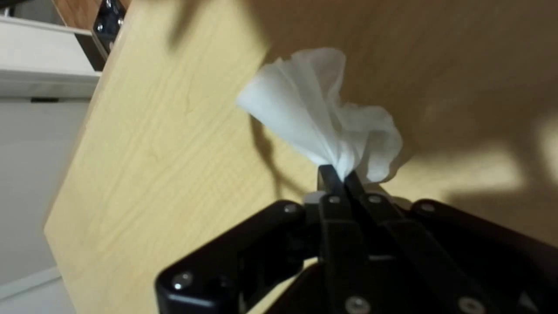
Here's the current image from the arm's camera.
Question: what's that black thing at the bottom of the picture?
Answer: it's a gripper with metal screws on it.

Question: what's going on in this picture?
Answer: a black robot gripper is pinching a crumpled white cloth or tissue over a light wooden surface, with shadows falling across it.

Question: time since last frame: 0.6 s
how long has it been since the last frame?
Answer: it's been 0.6 s.

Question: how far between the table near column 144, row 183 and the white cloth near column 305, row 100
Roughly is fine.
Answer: 22 cm

